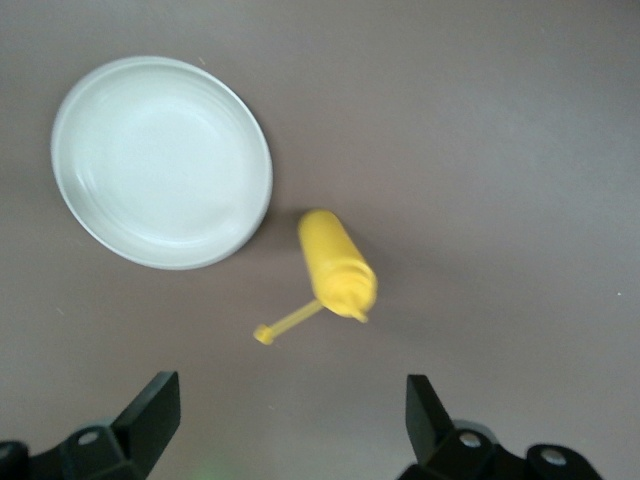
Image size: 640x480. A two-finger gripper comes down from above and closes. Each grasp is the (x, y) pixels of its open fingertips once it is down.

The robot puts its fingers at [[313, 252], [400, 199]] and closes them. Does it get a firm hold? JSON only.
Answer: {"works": false, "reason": "misses"}

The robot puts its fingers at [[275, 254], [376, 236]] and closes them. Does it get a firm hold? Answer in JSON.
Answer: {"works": false, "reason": "slips"}

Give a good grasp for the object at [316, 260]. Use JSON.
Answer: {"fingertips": [[300, 286], [379, 259]]}

